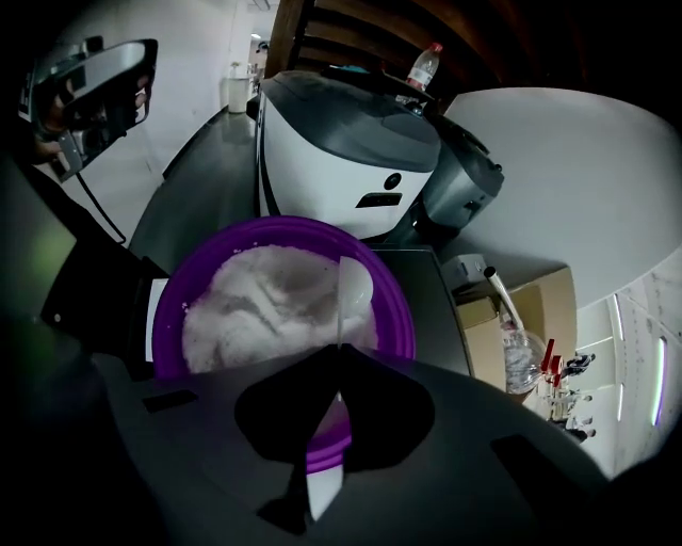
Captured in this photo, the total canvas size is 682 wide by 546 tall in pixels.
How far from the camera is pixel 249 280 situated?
116 millimetres

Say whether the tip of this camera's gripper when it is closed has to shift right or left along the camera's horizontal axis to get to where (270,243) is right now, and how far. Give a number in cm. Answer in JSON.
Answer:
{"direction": "left", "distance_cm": 5.2}

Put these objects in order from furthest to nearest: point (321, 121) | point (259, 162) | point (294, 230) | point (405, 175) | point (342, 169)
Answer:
point (259, 162) > point (405, 175) > point (342, 169) > point (321, 121) > point (294, 230)

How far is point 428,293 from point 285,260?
0.34 metres

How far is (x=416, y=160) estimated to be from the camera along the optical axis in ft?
1.11

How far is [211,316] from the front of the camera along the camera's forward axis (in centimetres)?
9.7

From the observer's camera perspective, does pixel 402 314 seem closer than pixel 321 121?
Yes

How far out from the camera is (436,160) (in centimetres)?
38.2

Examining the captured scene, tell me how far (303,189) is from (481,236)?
1201mm

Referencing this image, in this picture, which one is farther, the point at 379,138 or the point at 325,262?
the point at 379,138

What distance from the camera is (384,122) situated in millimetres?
234

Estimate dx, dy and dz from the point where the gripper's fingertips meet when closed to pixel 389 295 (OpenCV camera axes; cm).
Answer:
(4.7, -3.0, 2.2)

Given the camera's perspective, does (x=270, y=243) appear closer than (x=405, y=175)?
Yes

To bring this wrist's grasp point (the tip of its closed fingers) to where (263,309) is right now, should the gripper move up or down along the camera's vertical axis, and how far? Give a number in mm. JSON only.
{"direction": "up", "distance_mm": 22}

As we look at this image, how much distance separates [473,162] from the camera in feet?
1.69

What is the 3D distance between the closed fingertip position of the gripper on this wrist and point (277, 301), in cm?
5.2

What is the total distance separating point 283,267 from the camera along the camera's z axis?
128 mm

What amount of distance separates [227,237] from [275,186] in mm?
388

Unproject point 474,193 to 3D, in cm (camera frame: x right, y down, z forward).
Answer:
(65.4, -36.5, 61.2)

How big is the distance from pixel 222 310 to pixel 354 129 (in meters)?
0.34

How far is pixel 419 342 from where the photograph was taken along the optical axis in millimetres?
295

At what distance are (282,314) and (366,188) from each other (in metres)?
0.36

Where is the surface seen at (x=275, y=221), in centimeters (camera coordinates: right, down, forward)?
(-5.1, -3.7, 11.8)

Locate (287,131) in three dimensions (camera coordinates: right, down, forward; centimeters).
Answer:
(-11.3, -28.7, 26.9)

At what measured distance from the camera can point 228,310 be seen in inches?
4.05

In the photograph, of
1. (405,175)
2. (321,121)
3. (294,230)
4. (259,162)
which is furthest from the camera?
(259,162)

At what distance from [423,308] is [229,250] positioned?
0.36 m
